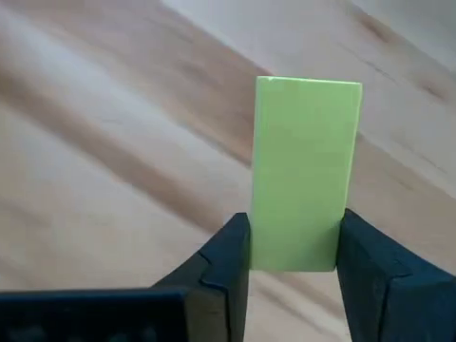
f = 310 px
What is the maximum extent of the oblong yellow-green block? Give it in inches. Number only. 2.3
